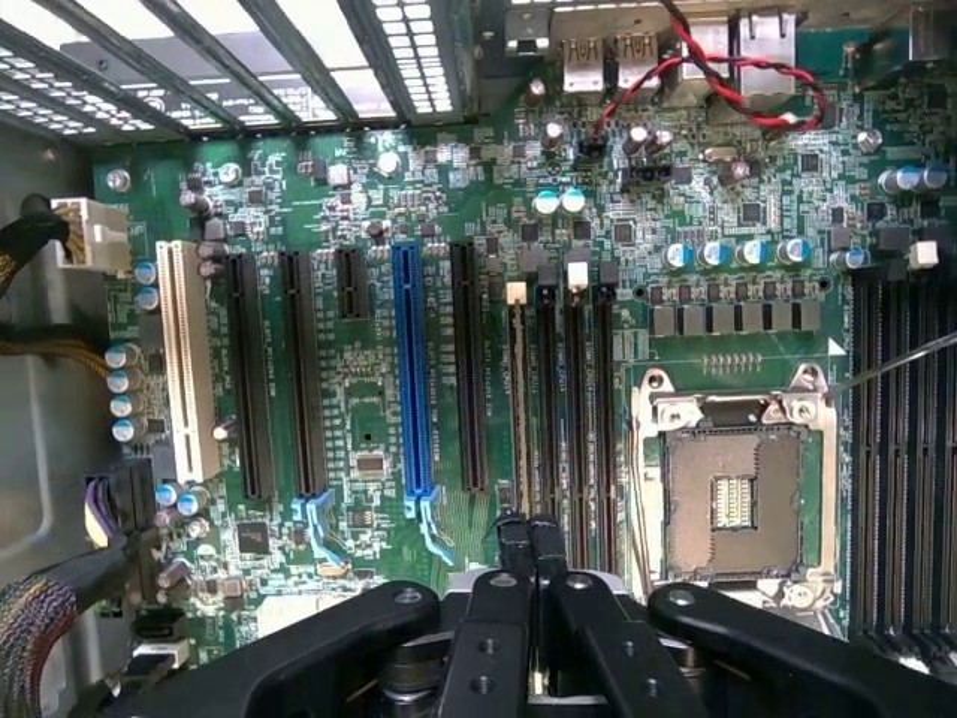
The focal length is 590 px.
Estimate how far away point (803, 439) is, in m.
0.21
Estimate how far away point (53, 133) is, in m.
0.20
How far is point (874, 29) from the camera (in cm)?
19.0
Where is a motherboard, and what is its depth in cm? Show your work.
Location: (391, 337)
Endpoints: (110, 363), (851, 332)
Apparent size = √((851 − 110)² + (363 − 332)²) = 742 px
Actual size ≈ 26.9 cm
Depth = focal length × actual size ÷ apparent size = 590 × 26.9 ÷ 742 = 21.4 cm
